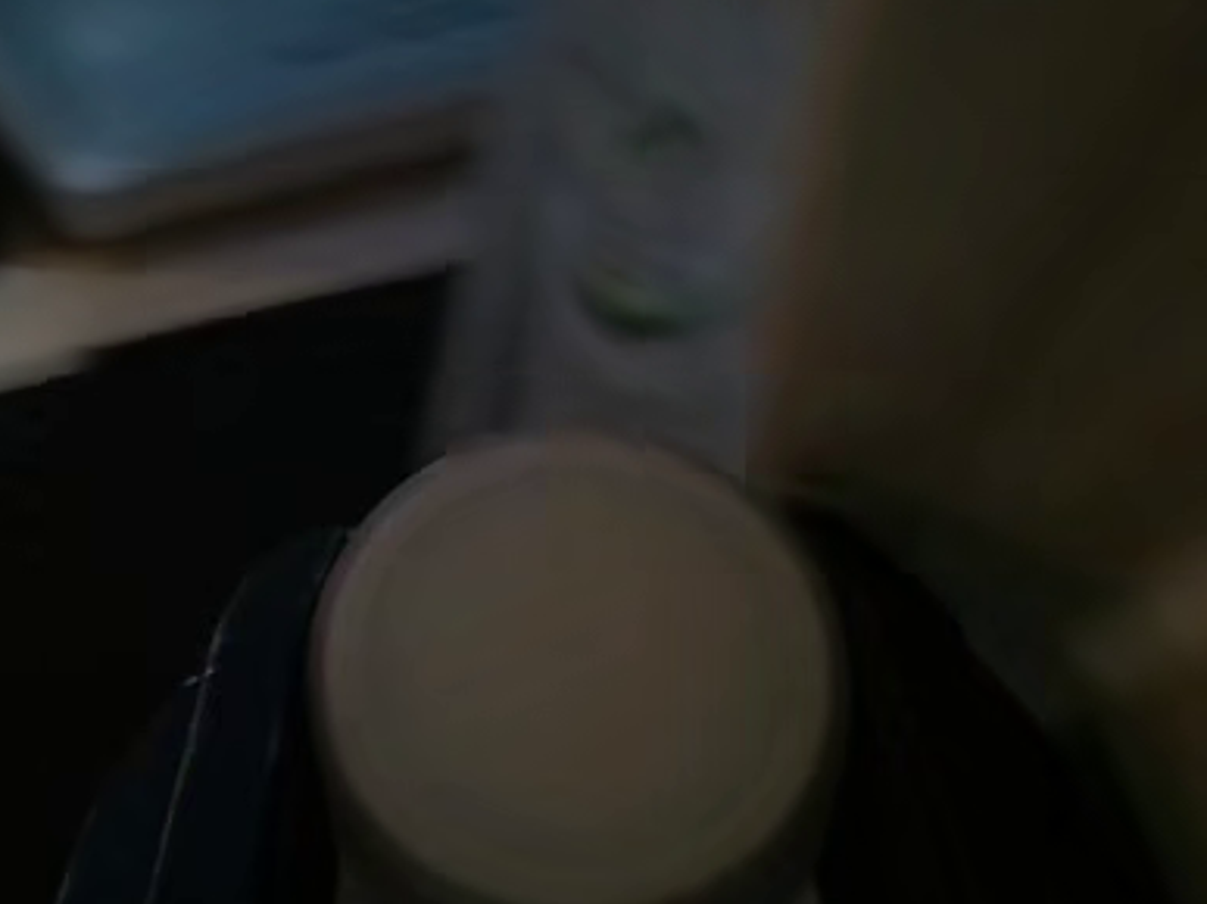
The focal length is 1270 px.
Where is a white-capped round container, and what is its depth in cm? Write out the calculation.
Pixel: (581, 668)
Opposite edges: (322, 754), (834, 754)
Apparent span = 834 − 322 = 512 px
True span ≈ 3.0 cm
Depth = focal length × true span / apparent span = 1270 × 3.0 / 512 = 7.4 cm
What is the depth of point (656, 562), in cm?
8.1
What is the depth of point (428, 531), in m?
0.085
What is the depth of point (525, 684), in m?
0.076
